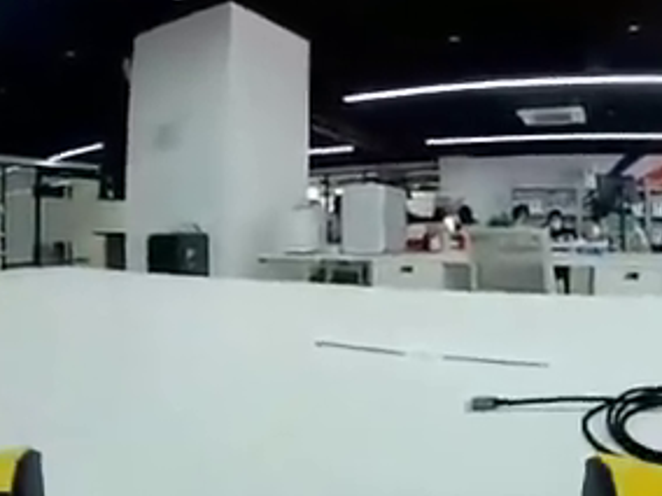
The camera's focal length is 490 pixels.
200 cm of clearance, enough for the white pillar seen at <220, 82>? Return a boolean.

true

